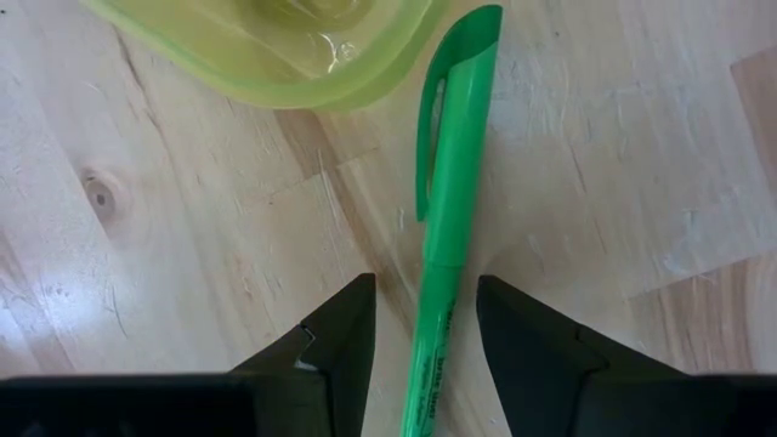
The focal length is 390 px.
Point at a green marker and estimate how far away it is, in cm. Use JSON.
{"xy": [465, 56], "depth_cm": 9.3}
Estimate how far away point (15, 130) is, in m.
0.12
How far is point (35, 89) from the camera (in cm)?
11.6
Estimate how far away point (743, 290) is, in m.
0.10
